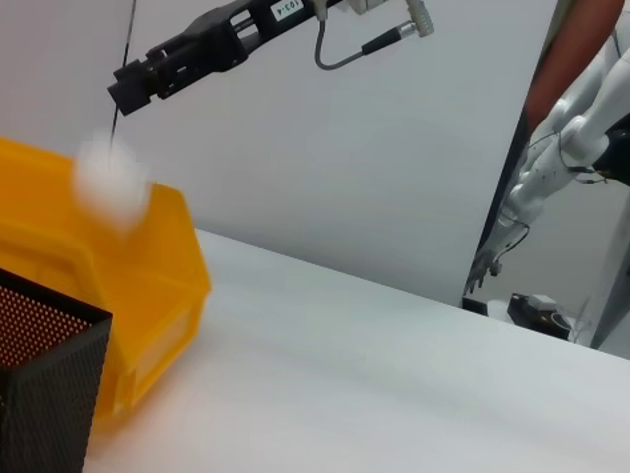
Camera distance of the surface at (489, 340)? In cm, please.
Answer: 74.7 centimeters.
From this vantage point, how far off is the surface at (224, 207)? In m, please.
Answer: 0.858 meters.
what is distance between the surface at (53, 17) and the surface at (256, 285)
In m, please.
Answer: 0.344 meters.
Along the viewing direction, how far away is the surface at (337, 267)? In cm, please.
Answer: 86.2 centimeters.
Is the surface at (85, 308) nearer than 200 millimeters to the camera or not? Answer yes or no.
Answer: No.
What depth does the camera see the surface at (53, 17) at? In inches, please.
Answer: 31.9 inches.
